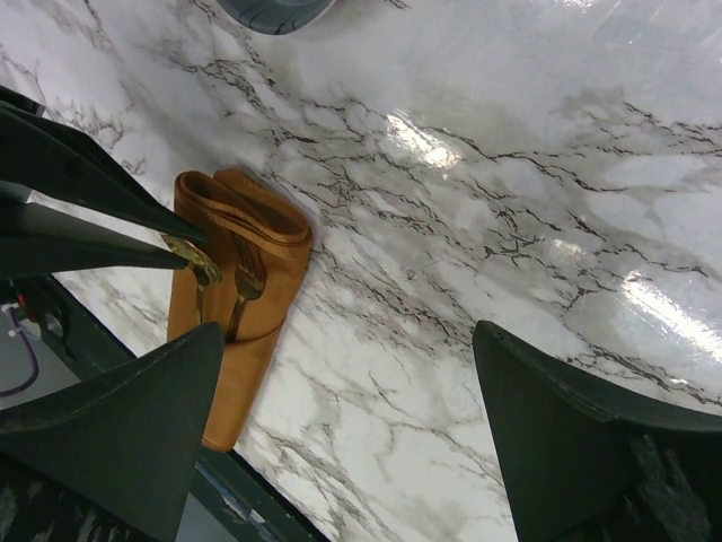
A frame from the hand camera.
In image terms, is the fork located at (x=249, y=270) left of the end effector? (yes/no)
Yes.
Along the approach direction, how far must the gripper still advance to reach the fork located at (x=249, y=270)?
0.090 m.
